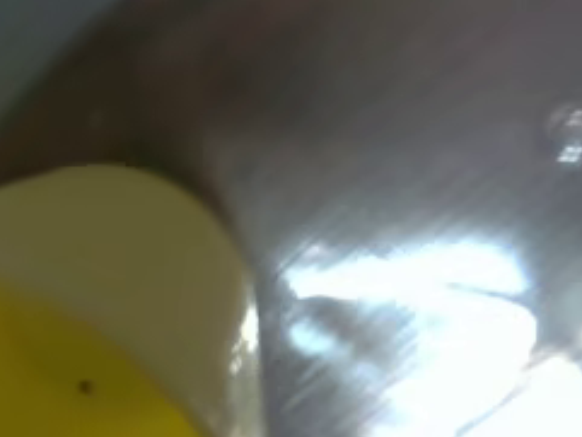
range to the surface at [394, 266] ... 6.4 inches.
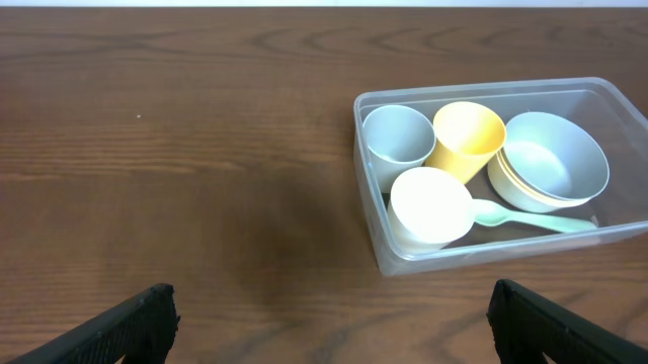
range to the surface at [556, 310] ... 2.8 inches.
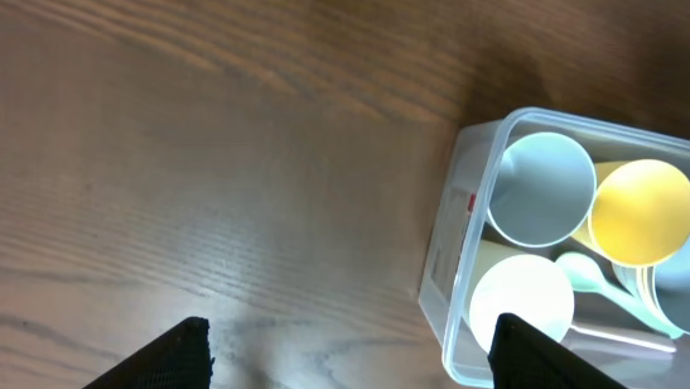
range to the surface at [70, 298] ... 12.9 inches.
